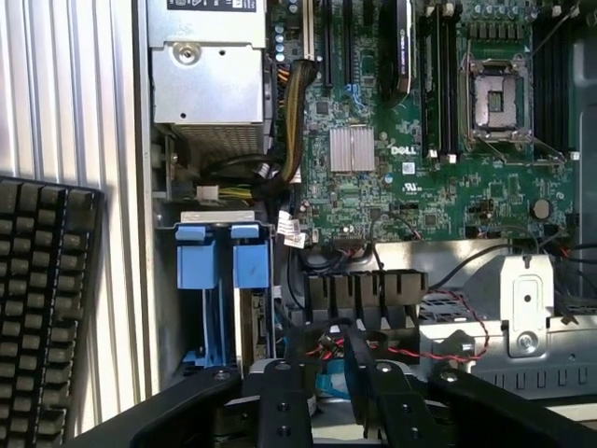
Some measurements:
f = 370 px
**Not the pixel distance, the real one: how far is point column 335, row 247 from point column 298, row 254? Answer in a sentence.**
As the crow flies, point column 335, row 247 to point column 298, row 254 is 3.8cm.

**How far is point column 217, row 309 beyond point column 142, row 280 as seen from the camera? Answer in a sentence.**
The front-to-back separation from point column 142, row 280 back to point column 217, row 309 is 5.3cm.

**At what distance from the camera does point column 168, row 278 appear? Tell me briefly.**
The camera depth at point column 168, row 278 is 22.8cm.

